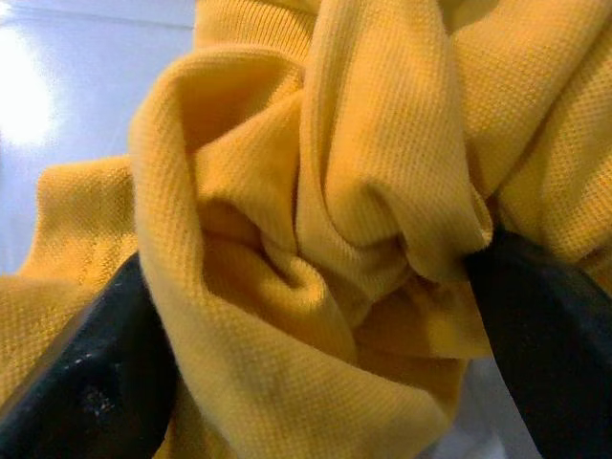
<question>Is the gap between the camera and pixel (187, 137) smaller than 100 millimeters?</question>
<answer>yes</answer>
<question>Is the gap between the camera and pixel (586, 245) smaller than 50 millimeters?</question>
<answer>no</answer>
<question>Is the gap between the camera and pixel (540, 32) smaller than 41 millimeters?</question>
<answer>no</answer>
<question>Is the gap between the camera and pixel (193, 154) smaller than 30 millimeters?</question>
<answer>no</answer>
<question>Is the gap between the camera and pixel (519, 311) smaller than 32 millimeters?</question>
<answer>no</answer>
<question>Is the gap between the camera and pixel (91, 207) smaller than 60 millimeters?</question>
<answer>no</answer>
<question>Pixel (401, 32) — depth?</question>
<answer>69 millimeters</answer>
